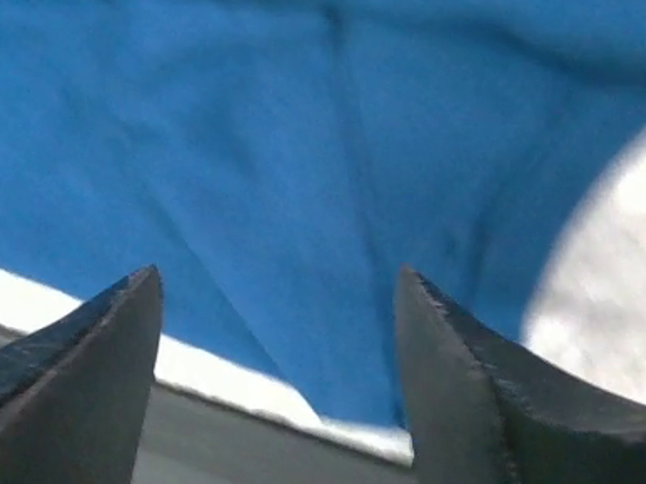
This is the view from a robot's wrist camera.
Operator: How long would a straight line from the surface at 426,481 to the surface at 626,37 be? Use centimeters. Return JSON.
Robot: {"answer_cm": 17.1}
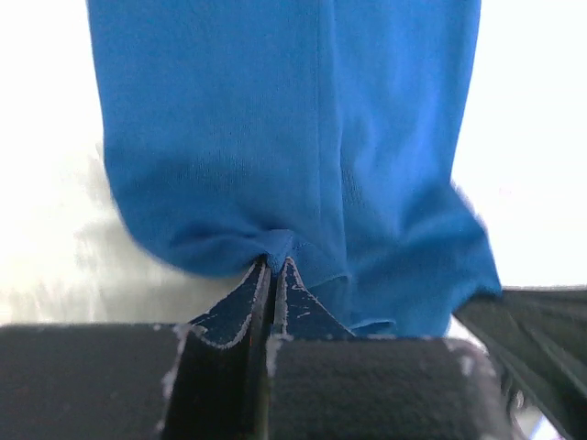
Operator: How long would a straight line from the surface at 247,427 to the surface at 248,118 be? Use centimeters. Return JSON.
Robot: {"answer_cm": 12.5}
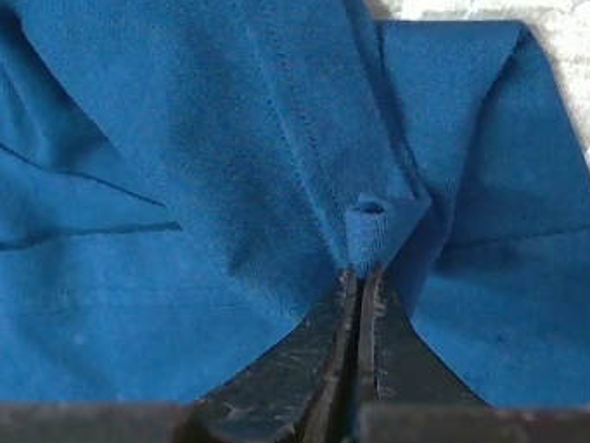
Operator: How long would a straight line from the surface at 419,128 to the surface at 205,186 be? Use centimeters. Return JSON.
Robot: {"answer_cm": 5.6}
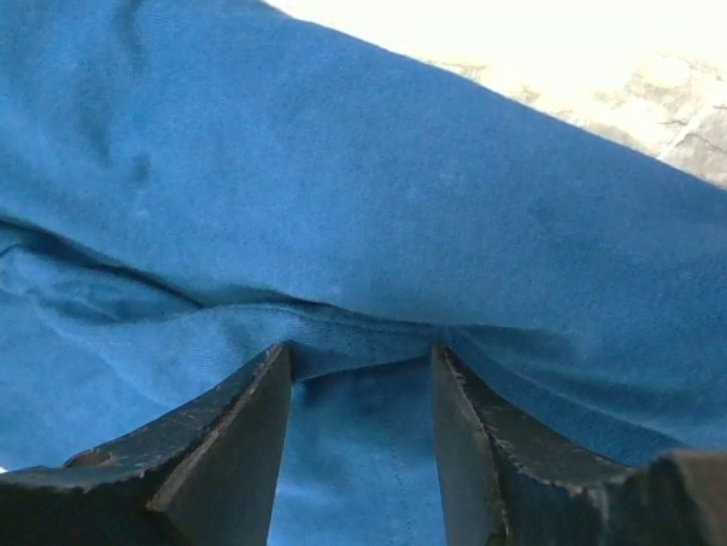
Operator: How long would a straight line from the surface at 215,343 to the surface at 631,279 be? Use centimeters. Return JSON.
Robot: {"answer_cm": 9.9}
